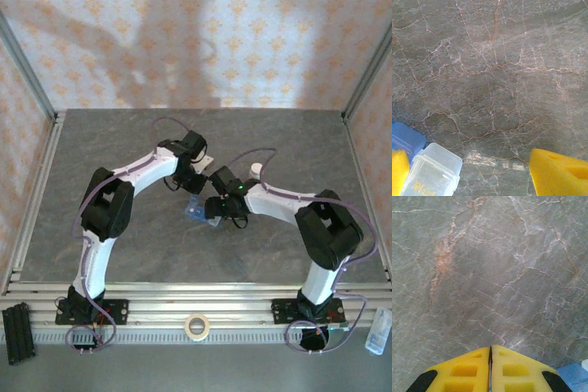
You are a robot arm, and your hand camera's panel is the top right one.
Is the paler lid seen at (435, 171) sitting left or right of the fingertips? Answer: left
